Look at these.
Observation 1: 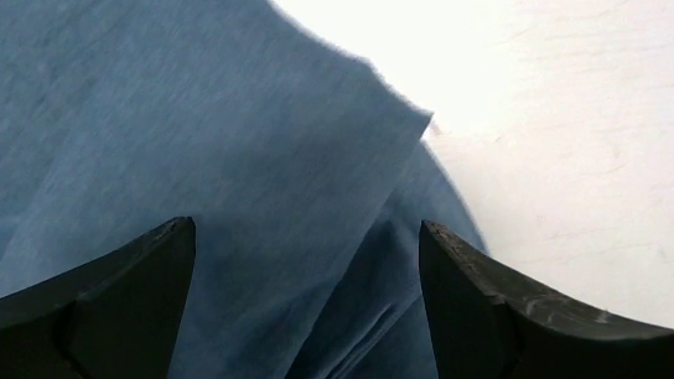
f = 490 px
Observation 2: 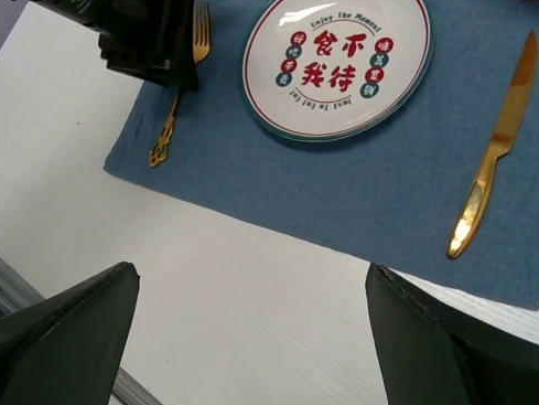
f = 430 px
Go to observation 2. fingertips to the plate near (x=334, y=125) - 12.1 inches
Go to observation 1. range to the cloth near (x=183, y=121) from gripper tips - 2.3 inches
